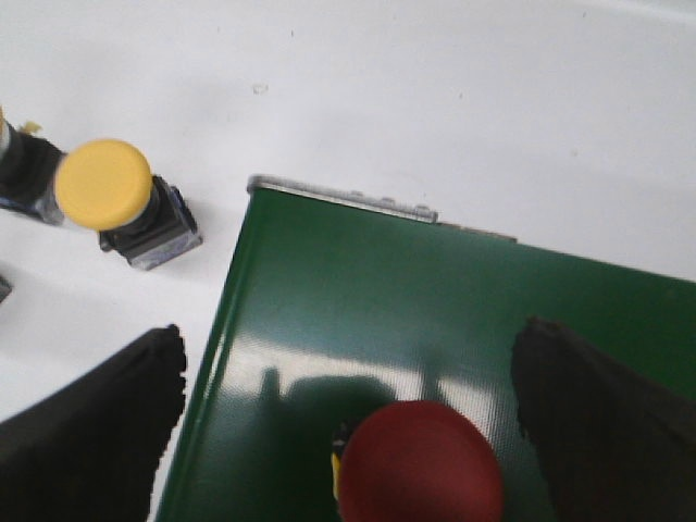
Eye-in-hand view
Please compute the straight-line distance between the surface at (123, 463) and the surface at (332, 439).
12.0 centimeters
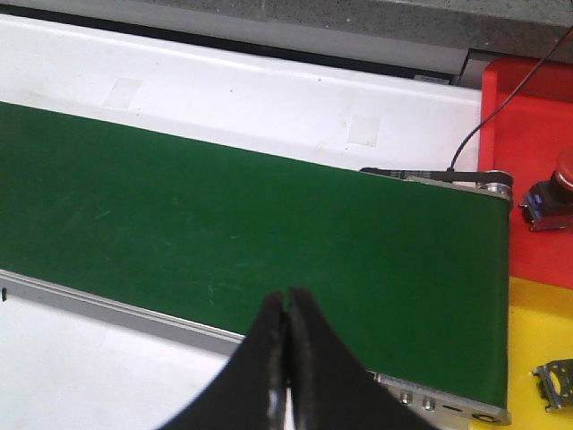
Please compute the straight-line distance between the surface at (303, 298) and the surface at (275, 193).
23.9 centimeters
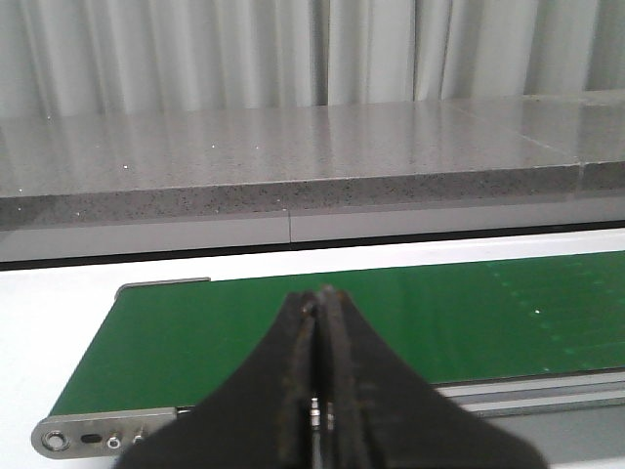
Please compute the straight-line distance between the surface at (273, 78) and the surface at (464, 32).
46.9 centimeters
